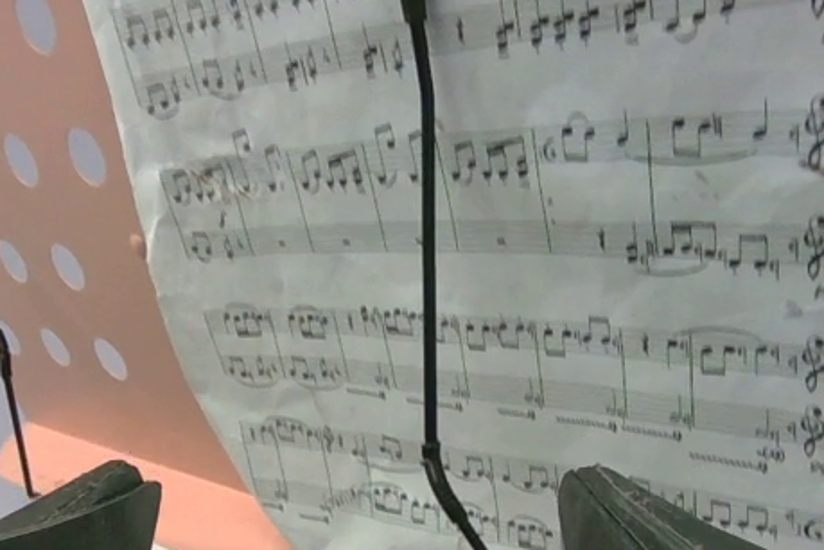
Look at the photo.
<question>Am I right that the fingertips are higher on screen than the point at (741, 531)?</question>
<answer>yes</answer>
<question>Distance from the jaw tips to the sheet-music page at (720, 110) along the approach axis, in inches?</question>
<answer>1.6 inches</answer>
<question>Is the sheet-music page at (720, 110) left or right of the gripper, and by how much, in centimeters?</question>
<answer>right 6.4 centimeters</answer>
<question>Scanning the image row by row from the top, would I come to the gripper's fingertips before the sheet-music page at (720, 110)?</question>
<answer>no</answer>
